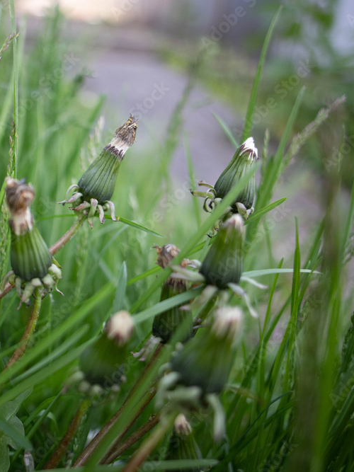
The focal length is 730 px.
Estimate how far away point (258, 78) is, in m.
0.25
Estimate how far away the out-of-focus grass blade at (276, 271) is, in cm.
21.5
